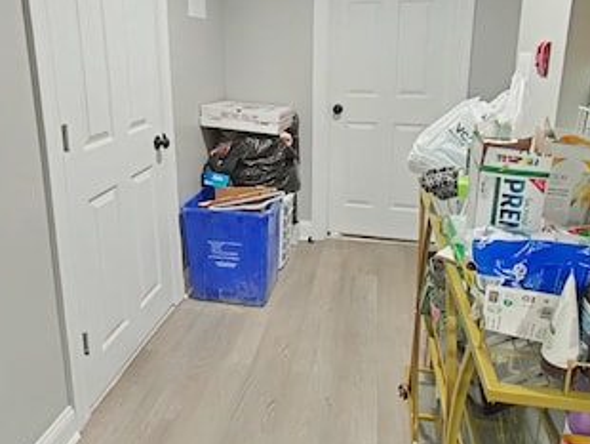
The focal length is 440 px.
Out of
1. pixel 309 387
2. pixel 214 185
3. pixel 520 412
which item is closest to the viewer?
pixel 520 412

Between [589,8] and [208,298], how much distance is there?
7.46 ft

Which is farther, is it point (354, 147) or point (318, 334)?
point (354, 147)

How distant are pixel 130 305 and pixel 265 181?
3.48ft

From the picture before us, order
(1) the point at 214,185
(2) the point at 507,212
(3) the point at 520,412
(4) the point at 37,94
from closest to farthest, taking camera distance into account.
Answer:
(2) the point at 507,212 < (4) the point at 37,94 < (3) the point at 520,412 < (1) the point at 214,185

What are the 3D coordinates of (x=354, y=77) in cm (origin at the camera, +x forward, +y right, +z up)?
(296, 42, 103)

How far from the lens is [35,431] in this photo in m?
1.61

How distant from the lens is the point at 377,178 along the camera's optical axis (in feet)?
10.6

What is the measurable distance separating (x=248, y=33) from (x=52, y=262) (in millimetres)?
2043

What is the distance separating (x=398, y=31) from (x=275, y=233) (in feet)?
5.14

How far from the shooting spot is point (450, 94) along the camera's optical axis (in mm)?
2877

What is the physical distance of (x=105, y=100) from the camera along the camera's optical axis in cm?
173

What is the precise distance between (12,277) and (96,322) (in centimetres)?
53

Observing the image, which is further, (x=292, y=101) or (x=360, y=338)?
(x=292, y=101)

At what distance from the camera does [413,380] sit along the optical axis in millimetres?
1790

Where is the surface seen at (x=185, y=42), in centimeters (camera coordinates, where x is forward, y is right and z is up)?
(237, -62, 103)

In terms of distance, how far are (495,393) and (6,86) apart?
1.42m

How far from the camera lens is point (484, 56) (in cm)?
274

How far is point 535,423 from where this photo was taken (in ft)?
5.20

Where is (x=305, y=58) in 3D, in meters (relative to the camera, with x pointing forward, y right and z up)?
(2.90, 0.07, 1.15)

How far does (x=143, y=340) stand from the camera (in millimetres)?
2314

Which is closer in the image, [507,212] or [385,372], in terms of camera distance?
[507,212]

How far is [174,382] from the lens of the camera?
2077mm
